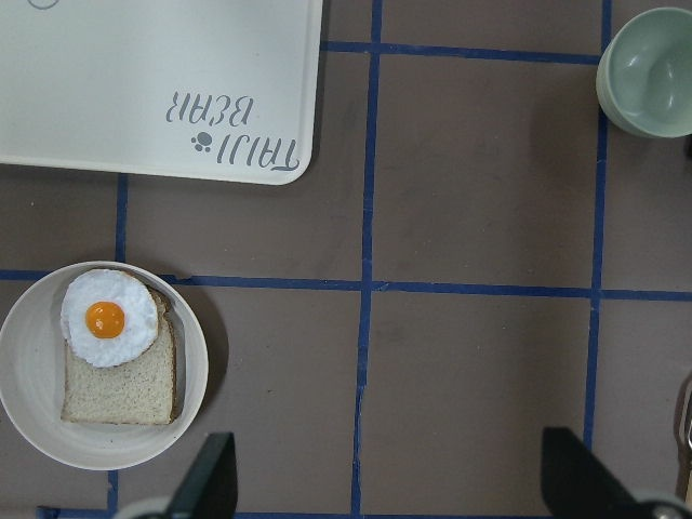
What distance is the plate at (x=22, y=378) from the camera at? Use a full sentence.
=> Looking through the camera, the plate at (x=22, y=378) is about 48.3cm away.
